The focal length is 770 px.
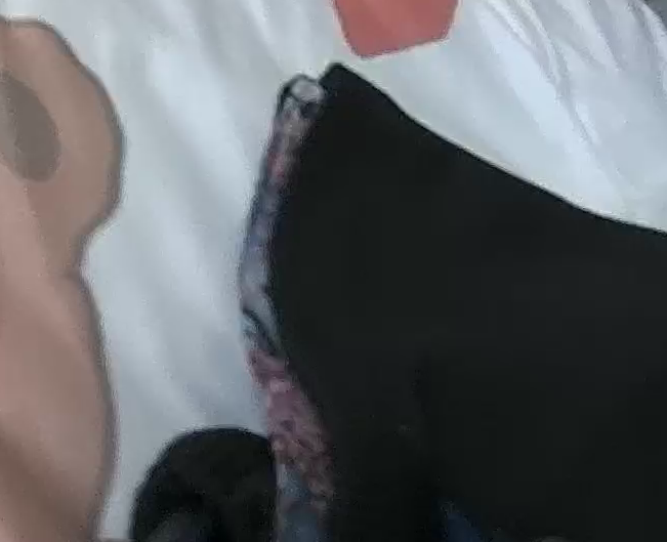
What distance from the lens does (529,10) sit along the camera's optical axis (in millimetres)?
303

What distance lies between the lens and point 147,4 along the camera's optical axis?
0.213 meters

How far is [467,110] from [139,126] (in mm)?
123

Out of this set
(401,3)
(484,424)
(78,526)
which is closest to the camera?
(78,526)

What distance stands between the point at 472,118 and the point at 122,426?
0.552 ft

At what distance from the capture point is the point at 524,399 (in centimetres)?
18.9

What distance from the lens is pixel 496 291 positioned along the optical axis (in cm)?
20.3

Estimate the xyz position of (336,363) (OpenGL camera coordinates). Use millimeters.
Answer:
(1, -20, -164)

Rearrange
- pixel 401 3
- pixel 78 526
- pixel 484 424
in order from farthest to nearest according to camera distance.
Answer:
pixel 401 3, pixel 484 424, pixel 78 526

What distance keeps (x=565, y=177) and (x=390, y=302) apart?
12.7cm

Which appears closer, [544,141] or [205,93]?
[205,93]

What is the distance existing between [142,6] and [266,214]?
7.9cm

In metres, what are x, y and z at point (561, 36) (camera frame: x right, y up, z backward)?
(0.098, 0.102, -0.309)

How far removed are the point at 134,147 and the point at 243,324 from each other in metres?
0.054

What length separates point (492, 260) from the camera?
0.208m

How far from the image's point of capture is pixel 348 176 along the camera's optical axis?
0.200m

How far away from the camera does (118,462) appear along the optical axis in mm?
153

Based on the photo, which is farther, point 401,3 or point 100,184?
point 401,3

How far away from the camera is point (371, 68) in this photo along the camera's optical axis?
0.817 ft

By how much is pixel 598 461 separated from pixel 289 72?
0.477ft

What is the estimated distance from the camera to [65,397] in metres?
0.152

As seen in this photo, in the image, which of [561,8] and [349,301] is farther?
[561,8]

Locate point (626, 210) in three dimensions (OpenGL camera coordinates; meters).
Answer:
(0.116, 0.025, -0.288)
